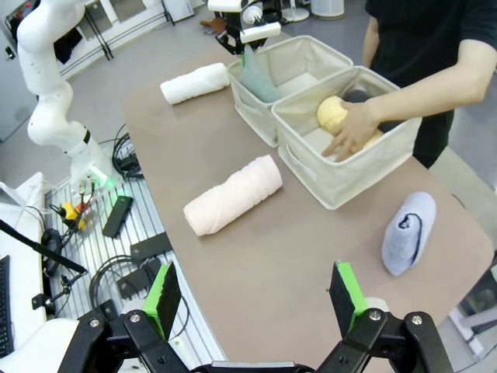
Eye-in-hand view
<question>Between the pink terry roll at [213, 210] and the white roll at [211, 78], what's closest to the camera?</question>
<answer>pink terry roll</answer>
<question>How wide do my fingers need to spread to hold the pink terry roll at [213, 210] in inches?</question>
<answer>2.9</answer>
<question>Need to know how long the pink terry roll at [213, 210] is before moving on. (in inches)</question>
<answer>8.4</answer>
